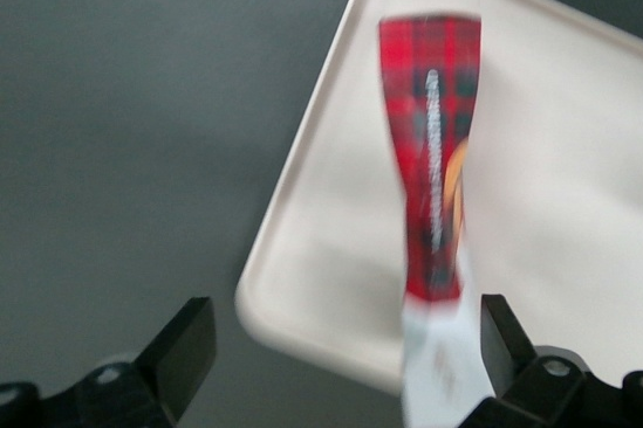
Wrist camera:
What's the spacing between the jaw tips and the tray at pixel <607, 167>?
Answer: approx 205 mm
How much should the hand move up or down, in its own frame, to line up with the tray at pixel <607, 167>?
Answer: up 22 mm
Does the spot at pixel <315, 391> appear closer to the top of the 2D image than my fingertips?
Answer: no
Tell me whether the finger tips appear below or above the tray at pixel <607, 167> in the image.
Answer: below
